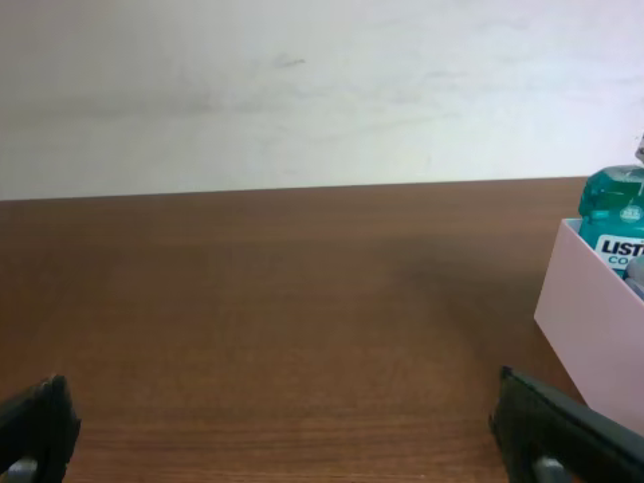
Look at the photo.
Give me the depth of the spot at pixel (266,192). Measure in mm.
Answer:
Approximately 617 mm.
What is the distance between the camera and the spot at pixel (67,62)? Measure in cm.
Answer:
Approximately 54.0 cm.
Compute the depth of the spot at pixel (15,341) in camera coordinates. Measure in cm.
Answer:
Approximately 35.9 cm.
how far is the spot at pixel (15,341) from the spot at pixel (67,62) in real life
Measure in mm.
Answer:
Approximately 375 mm.
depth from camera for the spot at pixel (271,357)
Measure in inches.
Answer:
Approximately 13.4 in.
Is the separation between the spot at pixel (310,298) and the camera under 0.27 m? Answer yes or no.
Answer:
No.
